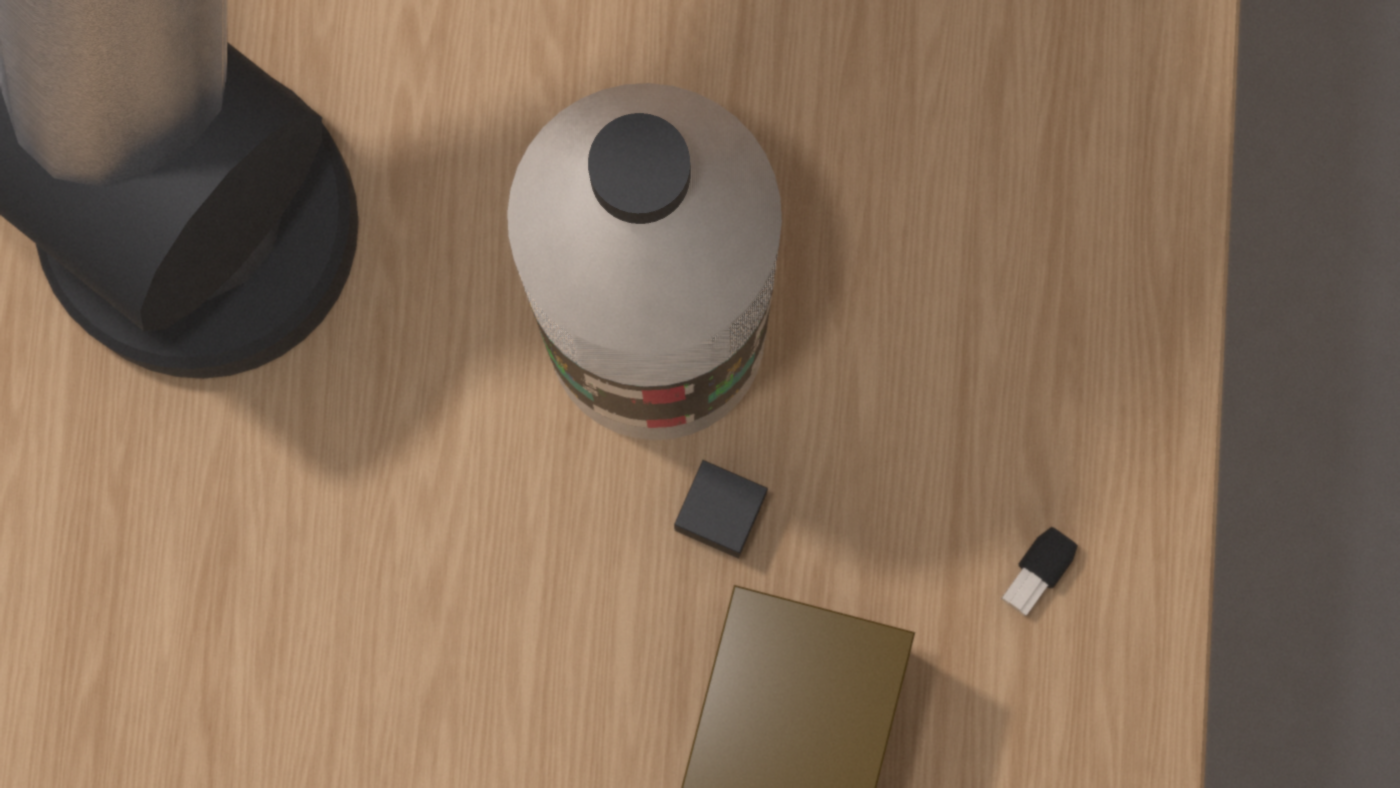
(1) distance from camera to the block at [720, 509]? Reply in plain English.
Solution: The distance between the camera and the block at [720, 509] comes out to 107.6 centimeters.
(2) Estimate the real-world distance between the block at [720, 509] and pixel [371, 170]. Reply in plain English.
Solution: In the real scene, the block at [720, 509] and pixel [371, 170] are separated by 20.2 centimeters, point to point.
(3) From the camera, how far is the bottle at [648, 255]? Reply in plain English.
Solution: The photo places the bottle at [648, 255] at a depth of 83.8 centimeters.
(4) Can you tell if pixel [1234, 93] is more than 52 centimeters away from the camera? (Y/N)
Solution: Y
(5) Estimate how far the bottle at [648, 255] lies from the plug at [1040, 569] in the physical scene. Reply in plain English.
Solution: In the real scene, the plug at [1040, 569] and the bottle at [648, 255] are separated by 31.1 centimeters, point to point.
